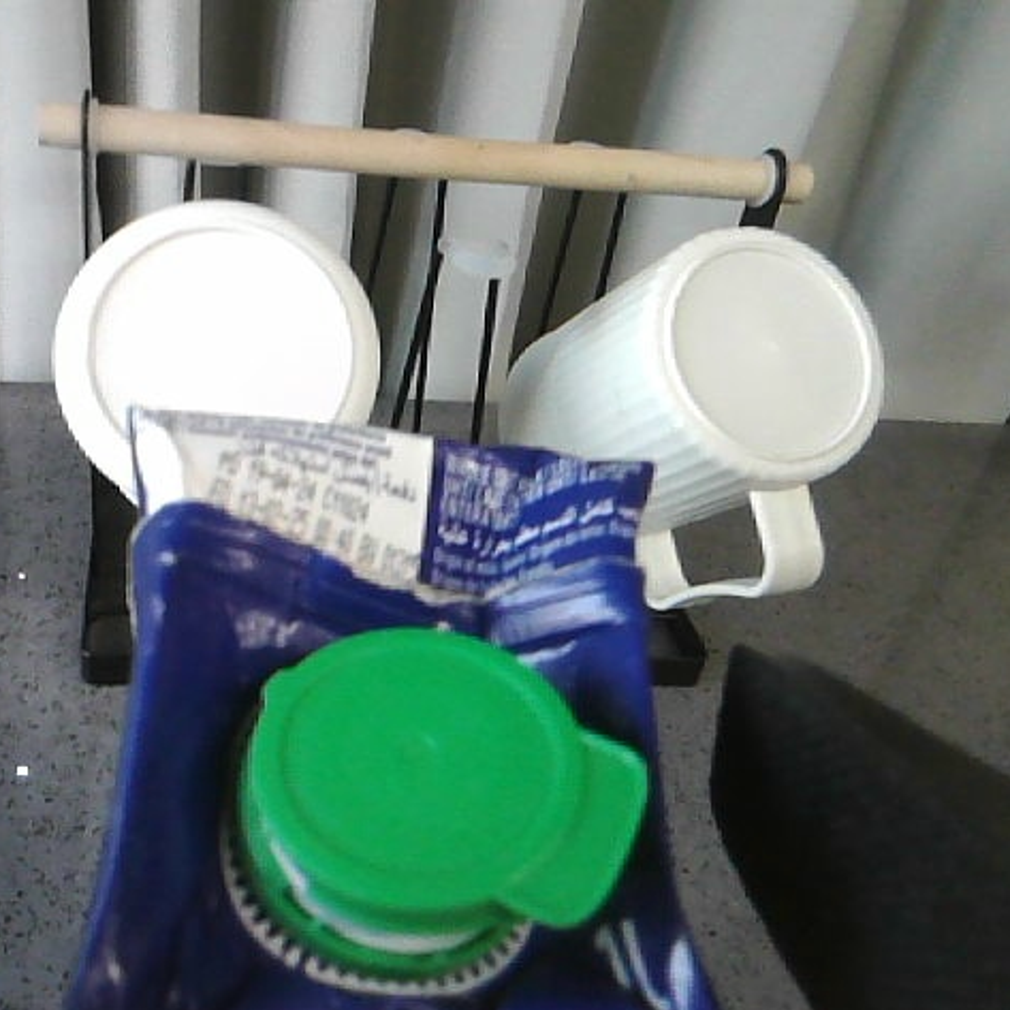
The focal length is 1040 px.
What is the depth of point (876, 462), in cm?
54.6
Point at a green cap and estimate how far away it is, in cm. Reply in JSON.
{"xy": [430, 806], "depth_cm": 9.3}
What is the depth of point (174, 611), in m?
0.108
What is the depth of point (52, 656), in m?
0.363
